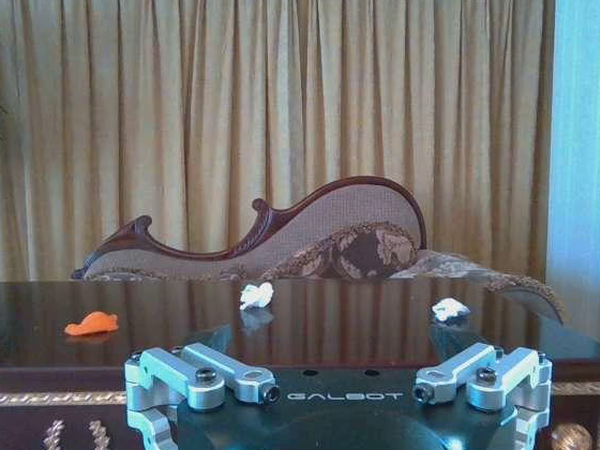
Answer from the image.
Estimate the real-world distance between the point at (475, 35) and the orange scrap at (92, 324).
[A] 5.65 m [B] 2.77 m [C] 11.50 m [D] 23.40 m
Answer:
B
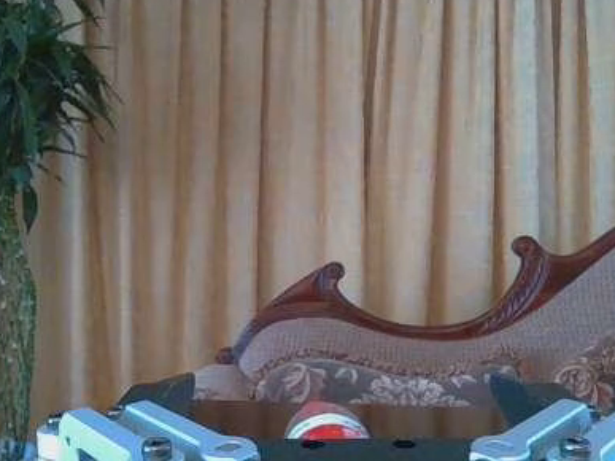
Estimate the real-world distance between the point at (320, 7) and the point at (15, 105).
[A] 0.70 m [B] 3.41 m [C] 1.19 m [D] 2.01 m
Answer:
C
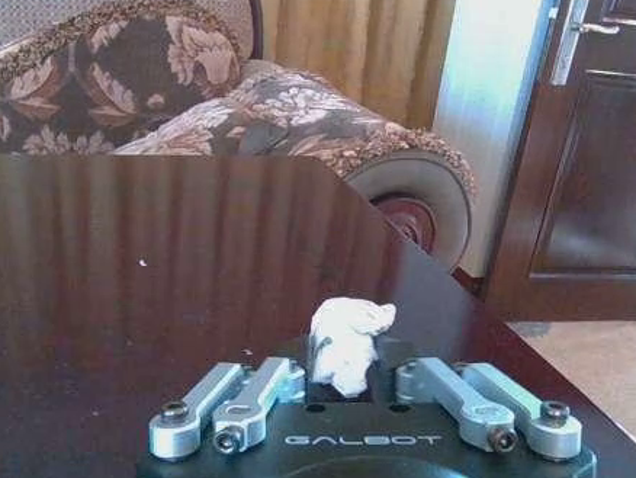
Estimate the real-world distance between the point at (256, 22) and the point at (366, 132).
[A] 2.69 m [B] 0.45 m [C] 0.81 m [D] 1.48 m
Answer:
C
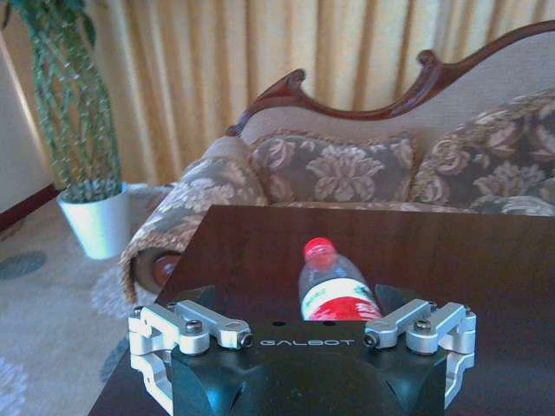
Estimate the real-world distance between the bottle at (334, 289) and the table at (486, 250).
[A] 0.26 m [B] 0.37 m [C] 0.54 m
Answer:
A
